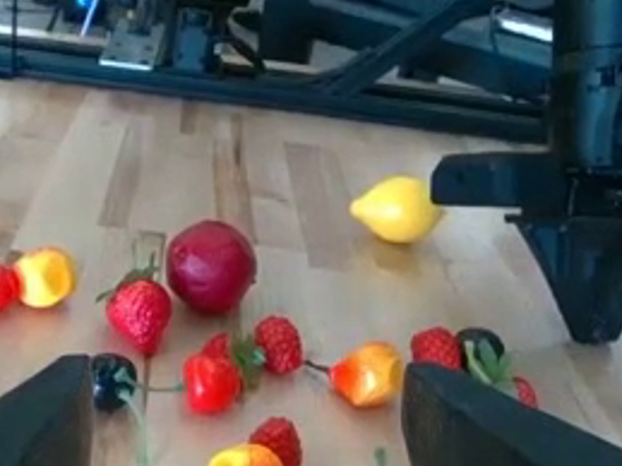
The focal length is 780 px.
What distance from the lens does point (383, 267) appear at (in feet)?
1.665

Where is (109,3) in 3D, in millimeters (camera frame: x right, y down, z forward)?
(-202, -229, 760)

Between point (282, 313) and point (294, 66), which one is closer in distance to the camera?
point (282, 313)

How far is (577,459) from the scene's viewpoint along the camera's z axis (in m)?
0.079

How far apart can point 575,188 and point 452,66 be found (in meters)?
0.487

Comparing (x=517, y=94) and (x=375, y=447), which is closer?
(x=375, y=447)

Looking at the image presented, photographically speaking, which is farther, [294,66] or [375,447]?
[294,66]

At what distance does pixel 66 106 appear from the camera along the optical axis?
63.3cm

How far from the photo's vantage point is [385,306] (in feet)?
1.530

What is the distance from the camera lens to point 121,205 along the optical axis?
50.3 cm

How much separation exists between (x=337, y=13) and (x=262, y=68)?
0.507 ft

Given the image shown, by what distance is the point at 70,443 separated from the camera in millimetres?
86

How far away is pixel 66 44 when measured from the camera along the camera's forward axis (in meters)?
0.735

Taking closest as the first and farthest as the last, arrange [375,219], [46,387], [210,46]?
[46,387] → [375,219] → [210,46]

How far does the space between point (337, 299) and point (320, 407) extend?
4.19 inches

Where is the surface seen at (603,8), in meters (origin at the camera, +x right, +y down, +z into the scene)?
(0.137, -0.107, 0.403)

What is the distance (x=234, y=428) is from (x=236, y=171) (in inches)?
11.07

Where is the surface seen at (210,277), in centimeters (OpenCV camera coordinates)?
(-5.3, 2.3, 39.8)

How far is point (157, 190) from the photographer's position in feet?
1.744

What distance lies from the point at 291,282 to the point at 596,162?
173 mm

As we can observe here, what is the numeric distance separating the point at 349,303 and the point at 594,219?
0.135 meters

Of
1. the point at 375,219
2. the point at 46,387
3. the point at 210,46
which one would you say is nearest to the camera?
the point at 46,387

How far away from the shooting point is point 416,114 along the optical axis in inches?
30.45
